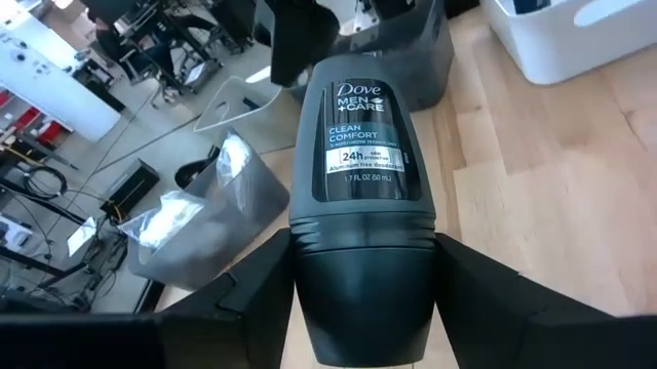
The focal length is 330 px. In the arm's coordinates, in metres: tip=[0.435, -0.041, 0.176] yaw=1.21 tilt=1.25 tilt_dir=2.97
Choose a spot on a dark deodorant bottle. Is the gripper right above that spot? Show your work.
Dark deodorant bottle: pixel (361, 209)
Where the gripper would land: (362, 245)
Offset right in the image ≈ 0.010 m
Offset up in the image ≈ -0.008 m (measured in the arm's xy plane; from this camera angle, the point appears above the landing spot)
Image right, in the arm's axes = (cos(yaw), sin(yaw)) = (cos(1.21), sin(1.21)) = (0.353, 0.936)
Image up, in the arm's axes = (-sin(yaw), cos(yaw)) = (-0.936, 0.353)
Move = offset right × image right + offset up × image up = 0.010 × (0.353, 0.936) + (-0.008) × (-0.936, 0.353) = (0.011, 0.007) m
Goal = tip + move = (0.435, -0.041) + (0.011, 0.007) = (0.446, -0.034) m
Length of the move = √(0.011² + 0.007²) = 0.013 m
Lined up (within 0.02 m)? 0.013 < 0.02, so yes
